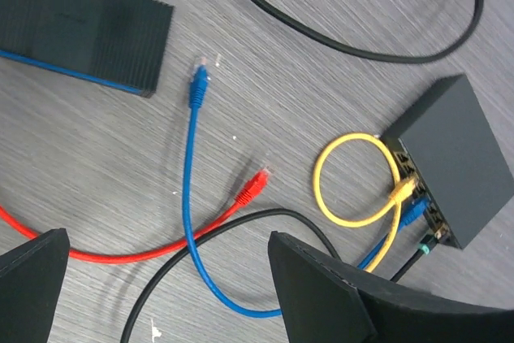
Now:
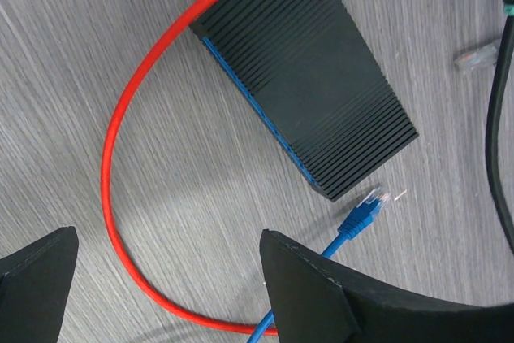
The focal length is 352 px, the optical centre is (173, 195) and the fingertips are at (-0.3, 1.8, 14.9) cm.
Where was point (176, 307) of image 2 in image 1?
[122, 257]
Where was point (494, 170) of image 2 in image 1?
out of view
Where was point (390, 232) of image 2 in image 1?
[235, 90]
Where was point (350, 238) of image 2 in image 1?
[199, 106]
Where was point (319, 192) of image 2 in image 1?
[148, 94]
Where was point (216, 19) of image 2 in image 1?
out of view
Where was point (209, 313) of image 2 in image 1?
[151, 245]
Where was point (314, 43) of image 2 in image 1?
out of view
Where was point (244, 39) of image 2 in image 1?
out of view
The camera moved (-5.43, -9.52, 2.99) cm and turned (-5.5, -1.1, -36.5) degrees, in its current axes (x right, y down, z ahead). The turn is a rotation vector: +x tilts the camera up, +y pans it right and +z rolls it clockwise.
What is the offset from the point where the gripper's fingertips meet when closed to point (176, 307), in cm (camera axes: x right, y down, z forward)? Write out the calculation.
Match in image 1: (122, 257)
Lens distortion: small
Corrected for the turn = (122, 257) rotated by (5.5, 1.1, 36.5) degrees = (113, 185)
Disparity in y = 185 - 307 = -122 px
Pixels from centre = 185 - 195 = -10 px
Depth = (focal length · move down - pixels from centre · move ahead) / disparity = (352 · (-9.52) - (-10) · 2.99) / (-122) = (-3351.04 - (-29.9)) / (-122) = -3321.14 / (-122) = 27.2 cm
Right of the camera = (x - centre x) · depth / focal length = (176 - 173) · 27.2 / 352 = 0.2 cm
Down from the camera = (y - centre y) · depth / focal length = (307 - 195) · 27.2 / 352 = 8.7 cm
From the fingertips = (right, down, depth) - fingertips = (0.2, 8.7, 27.2) - (-0.3, 1.8, 14.9) = (0.5, 6.9, 12.3) cm
Between the fingers? no
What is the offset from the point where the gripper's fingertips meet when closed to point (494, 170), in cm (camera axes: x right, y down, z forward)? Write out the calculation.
Match in image 1: out of view, so can't triangulate
Estimated depth ≈ 22.8 cm
Right of the camera ≈ 21.0 cm
Down from the camera ≈ -1.7 cm
From the fingertips = (right, down, depth) - fingertips = (21.0, -1.7, 22.8) - (-0.3, 1.8, 14.9) = (21.3, -3.5, 7.9) cm
Between the fingers? no
